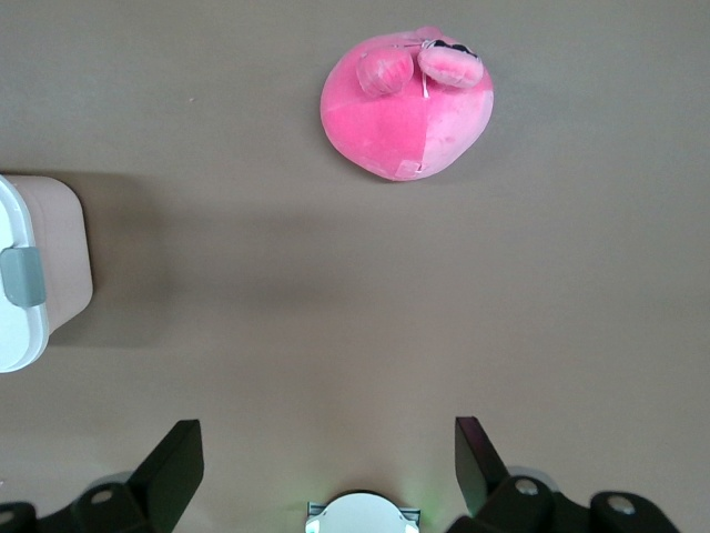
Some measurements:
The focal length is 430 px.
wrist-cam gripper alignment to the bright-pink plush toy at pixel (x=407, y=97) ... 2.4 inches right, then 7.6 inches up
measured depth of the bright-pink plush toy at pixel (x=407, y=97) ... 15.9 inches
